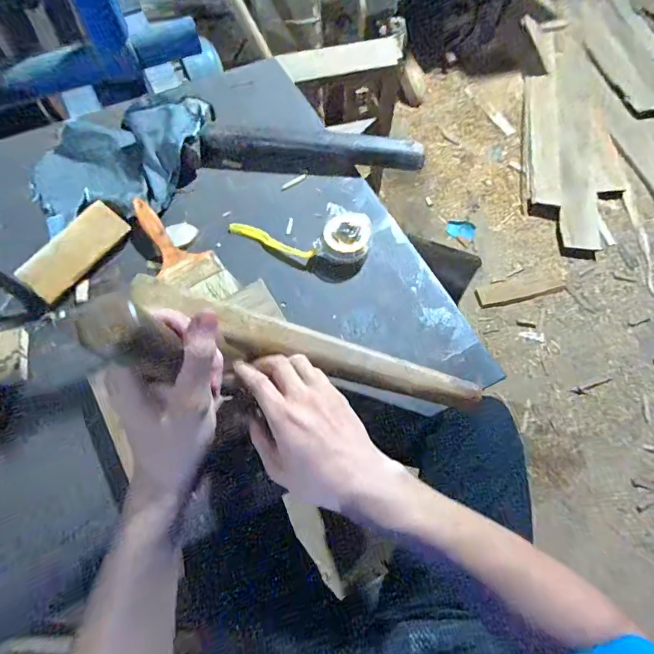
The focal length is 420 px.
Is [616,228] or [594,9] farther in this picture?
[594,9]

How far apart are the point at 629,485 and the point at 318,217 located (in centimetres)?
111.6

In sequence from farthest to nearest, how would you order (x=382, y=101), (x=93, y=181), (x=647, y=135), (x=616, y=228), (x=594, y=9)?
1. (x=594, y=9)
2. (x=647, y=135)
3. (x=616, y=228)
4. (x=382, y=101)
5. (x=93, y=181)

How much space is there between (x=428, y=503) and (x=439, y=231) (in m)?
1.286

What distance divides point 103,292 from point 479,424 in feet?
1.542

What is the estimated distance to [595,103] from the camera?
5.344ft

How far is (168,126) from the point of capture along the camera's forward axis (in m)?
0.551

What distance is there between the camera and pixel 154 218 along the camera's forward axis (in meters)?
0.521

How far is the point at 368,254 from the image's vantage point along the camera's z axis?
523 millimetres

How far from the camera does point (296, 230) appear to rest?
1.764ft

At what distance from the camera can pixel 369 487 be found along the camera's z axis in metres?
0.332

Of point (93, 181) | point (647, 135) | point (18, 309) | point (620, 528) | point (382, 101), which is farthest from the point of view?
point (647, 135)

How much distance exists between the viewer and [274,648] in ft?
1.161

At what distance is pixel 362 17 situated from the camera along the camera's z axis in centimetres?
120.6

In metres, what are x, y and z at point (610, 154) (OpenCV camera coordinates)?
(1.060, -0.644, 1.559)

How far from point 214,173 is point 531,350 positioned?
42.57 inches

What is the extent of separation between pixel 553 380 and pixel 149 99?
1221 millimetres

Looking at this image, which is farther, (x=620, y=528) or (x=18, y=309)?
(x=620, y=528)

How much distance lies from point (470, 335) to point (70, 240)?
1.566 feet

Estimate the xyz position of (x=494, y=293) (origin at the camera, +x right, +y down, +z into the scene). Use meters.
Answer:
(0.542, -0.110, 1.350)

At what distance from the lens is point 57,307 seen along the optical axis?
0.482 metres

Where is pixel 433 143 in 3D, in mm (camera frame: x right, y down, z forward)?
(419, -722, 1645)

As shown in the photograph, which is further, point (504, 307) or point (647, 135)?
point (647, 135)
